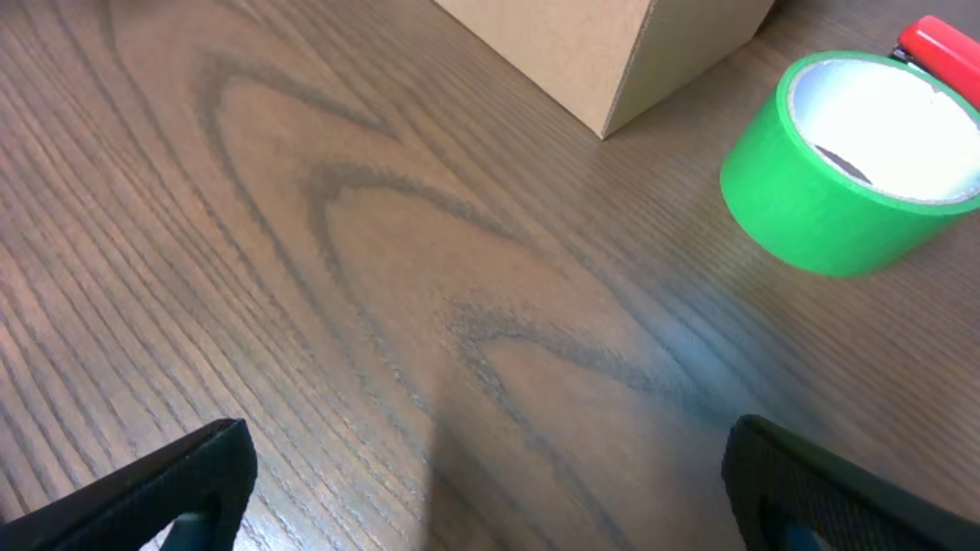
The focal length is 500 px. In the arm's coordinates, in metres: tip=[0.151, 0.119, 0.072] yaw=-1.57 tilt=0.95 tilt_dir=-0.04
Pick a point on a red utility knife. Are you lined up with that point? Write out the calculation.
Red utility knife: at (937, 46)
Where the gripper would land if it went straight down: (470, 500)
Error right in the image ≈ 0.227 m
Error up in the image ≈ 0.205 m
Image right, in the arm's axes = (cos(yaw), sin(yaw)) = (cos(-1.57), sin(-1.57)) = (0.001, -1.000)
Image up, in the arm's axes = (-sin(yaw), cos(yaw)) = (1.000, 0.001)
Move = error right × image right + error up × image up = 0.227 × (0.001, -1.000) + 0.205 × (1.000, 0.001) = (0.205, -0.227) m
Goal = tip + move = (0.151, 0.119) + (0.205, -0.227) = (0.356, -0.108) m
Length of the move = √(0.205² + (-0.227)²) = 0.306 m
Lined up (within 0.02 m)? 0.306 ≥ 0.02, so no
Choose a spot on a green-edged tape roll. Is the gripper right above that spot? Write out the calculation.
Green-edged tape roll: at (838, 228)
Where the gripper would land if it went straight down: (470, 500)
Error right in the image ≈ 0.144 m
Error up in the image ≈ 0.098 m
Image right, in the arm's axes = (cos(yaw), sin(yaw)) = (cos(-1.57), sin(-1.57)) = (0.001, -1.000)
Image up, in the arm's axes = (-sin(yaw), cos(yaw)) = (1.000, 0.001)
Move = error right × image right + error up × image up = 0.144 × (0.001, -1.000) + 0.098 × (1.000, 0.001) = (0.098, -0.144) m
Goal = tip + move = (0.151, 0.119) + (0.098, -0.144) = (0.249, -0.025) m
Length of the move = √(0.098² + (-0.144)²) = 0.174 m
Lined up (within 0.02 m)? 0.174 ≥ 0.02, so no
